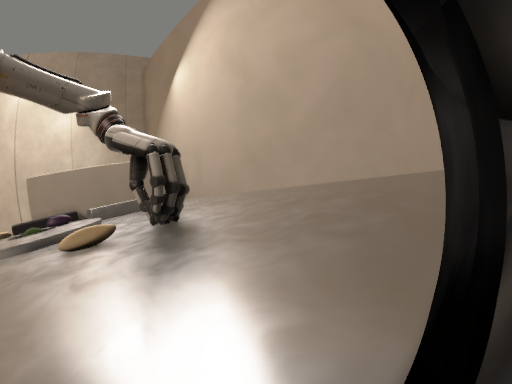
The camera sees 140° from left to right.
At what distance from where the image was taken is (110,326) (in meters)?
0.07

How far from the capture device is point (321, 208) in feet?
0.97

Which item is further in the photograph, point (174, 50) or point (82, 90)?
point (174, 50)

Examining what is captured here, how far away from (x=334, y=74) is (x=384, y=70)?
21.1cm

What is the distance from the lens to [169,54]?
1.50m

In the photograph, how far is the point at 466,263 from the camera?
51 millimetres

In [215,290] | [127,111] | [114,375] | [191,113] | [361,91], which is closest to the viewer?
[114,375]

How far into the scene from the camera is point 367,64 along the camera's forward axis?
62.4 cm

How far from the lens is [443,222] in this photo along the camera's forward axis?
12.6 cm

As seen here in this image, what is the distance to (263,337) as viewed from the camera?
0.07 metres

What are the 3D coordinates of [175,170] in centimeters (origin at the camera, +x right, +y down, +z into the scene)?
(-14.3, -3.8, 35.2)

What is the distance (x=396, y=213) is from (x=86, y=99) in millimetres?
536

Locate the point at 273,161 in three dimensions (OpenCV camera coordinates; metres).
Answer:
(0.085, -0.147, 1.000)

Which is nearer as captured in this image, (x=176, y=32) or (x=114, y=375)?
(x=114, y=375)

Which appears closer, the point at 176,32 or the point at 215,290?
the point at 215,290

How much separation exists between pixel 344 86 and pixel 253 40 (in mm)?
590

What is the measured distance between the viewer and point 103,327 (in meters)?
0.07

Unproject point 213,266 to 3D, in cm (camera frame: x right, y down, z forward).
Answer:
(-3.3, 5.8, 15.2)

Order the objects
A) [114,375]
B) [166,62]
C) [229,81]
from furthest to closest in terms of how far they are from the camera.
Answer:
1. [166,62]
2. [229,81]
3. [114,375]

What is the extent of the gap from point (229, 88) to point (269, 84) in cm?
28.8

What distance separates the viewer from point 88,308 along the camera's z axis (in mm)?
90

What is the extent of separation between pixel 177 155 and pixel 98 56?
235.1 cm

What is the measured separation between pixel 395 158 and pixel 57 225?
1223mm
